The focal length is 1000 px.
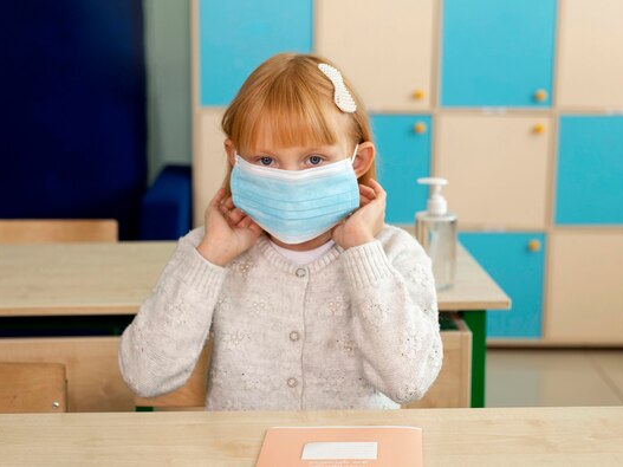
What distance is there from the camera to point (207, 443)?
1.26 meters

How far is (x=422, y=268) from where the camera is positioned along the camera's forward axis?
5.27ft

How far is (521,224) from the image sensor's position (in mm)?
3749

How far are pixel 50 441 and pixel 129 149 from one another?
107 inches

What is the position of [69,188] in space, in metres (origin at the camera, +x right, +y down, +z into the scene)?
(-0.94, -0.17, 3.84)

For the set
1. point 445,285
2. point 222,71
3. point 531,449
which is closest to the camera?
point 531,449

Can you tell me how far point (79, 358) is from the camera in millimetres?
2103

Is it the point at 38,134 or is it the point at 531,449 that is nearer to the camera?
the point at 531,449

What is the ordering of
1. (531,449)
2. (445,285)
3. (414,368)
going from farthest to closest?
(445,285)
(414,368)
(531,449)

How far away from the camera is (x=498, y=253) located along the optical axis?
3762 mm

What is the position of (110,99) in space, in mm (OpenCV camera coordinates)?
(-785, -522, 3876)

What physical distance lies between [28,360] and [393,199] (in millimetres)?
1855

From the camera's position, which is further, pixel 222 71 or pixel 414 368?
pixel 222 71

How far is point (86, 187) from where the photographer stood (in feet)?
12.6

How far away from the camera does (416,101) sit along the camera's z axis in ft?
12.0

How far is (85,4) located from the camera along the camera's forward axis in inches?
150

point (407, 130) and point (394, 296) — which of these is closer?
point (394, 296)

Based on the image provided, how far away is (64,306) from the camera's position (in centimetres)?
206

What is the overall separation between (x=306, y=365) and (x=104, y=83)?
8.34 feet

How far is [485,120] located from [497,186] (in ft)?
0.83

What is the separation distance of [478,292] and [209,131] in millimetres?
1743

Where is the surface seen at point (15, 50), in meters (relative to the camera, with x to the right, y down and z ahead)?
(-1.13, -0.70, 3.78)

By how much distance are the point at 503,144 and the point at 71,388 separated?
2.08 m
